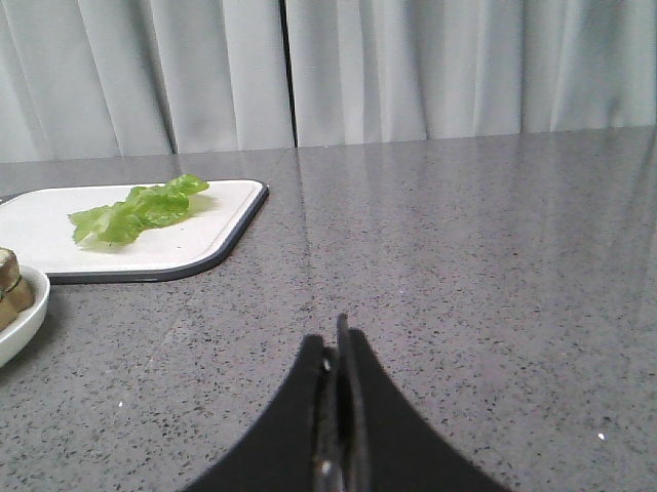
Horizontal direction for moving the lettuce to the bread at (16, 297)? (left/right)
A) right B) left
B
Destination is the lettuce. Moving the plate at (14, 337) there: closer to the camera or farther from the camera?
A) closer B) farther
B
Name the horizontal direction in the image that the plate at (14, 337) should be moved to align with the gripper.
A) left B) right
B
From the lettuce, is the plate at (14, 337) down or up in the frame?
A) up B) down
B
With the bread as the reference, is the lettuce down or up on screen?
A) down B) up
B
